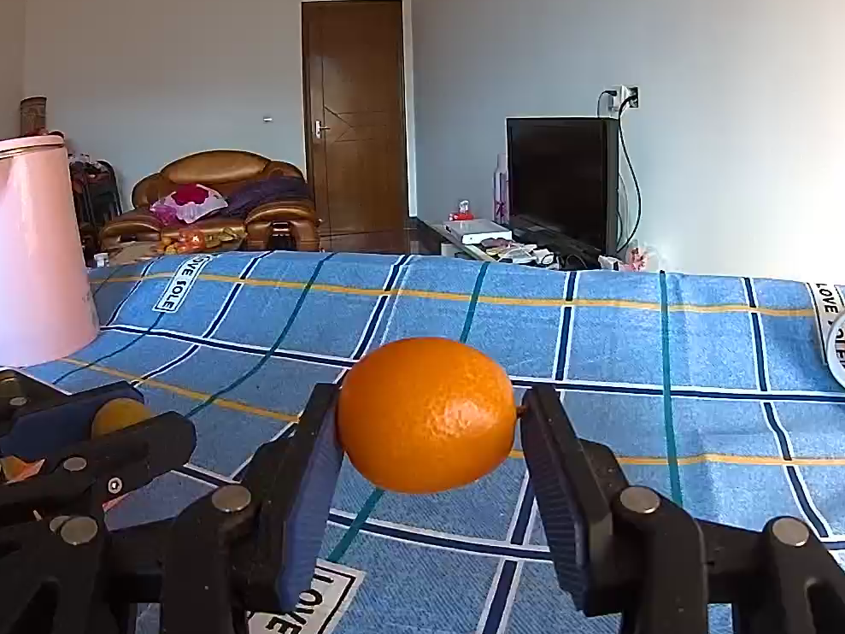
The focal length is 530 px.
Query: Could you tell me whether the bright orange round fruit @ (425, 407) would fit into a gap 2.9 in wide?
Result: yes
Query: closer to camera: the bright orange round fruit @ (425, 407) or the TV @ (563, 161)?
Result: bright orange round fruit
